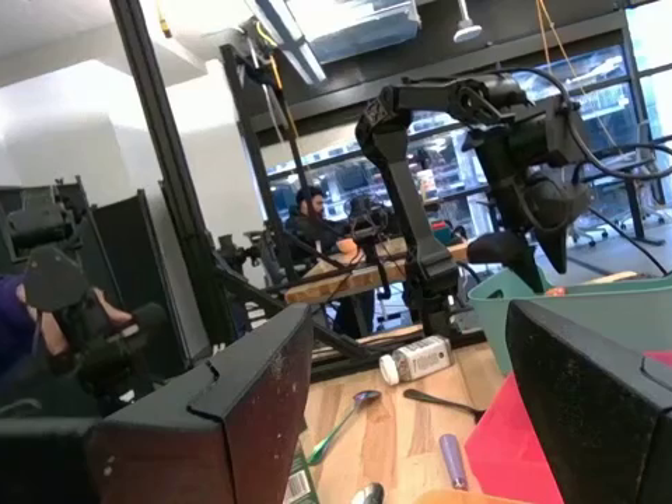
1. Compute the depth of the spot at (333, 95) in camera coordinates. Answer in centimeters. A rough figure will do.
About 406 cm.
2. is the spot at (473, 377) more distant from the lens than the spot at (398, 44)
(yes/no)
No.
3. Please tell me the depth of the spot at (214, 324) as seen from the camera. Answer in centimeters. A rough figure will do.
Maybe 79 cm.
4. Given the spot at (263, 331) and the spot at (381, 401), return the one closer to the camera.
the spot at (263, 331)
5. What distance is the spot at (506, 114) from the camera at (centimeters)? A rough figure will do.
It's roughly 51 cm from the lens.
6. What is the Euclidean distance between the spot at (381, 401) and the spot at (263, 331) (centimeters)? A rough figure will do.
59 cm or so.
